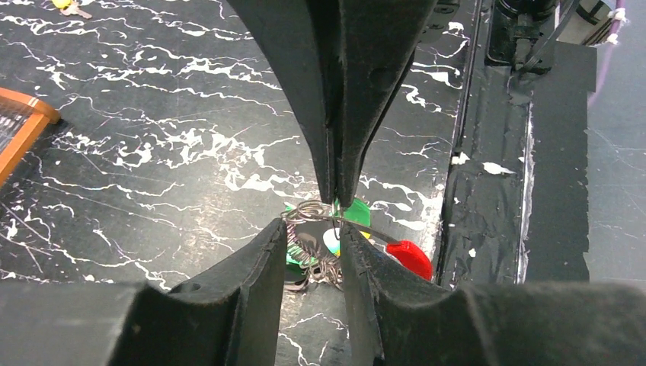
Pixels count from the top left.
<question>What is the distance between the camera and the spot at pixel (194, 229) (cm)?</question>
<answer>32.2 cm</answer>
<question>How big is the depth gap between the spot at pixel (599, 49) and the spot at pixel (353, 59) (cm)?</question>
<answer>27.7 cm</answer>
<question>Checking: how far is the spot at pixel (85, 160) from my camera right now (cm)?</question>
<answer>36.3 cm</answer>
<question>How far is the spot at pixel (44, 130) away from the spot at pixel (194, 229) (cm)?</question>
<answer>23.8 cm</answer>
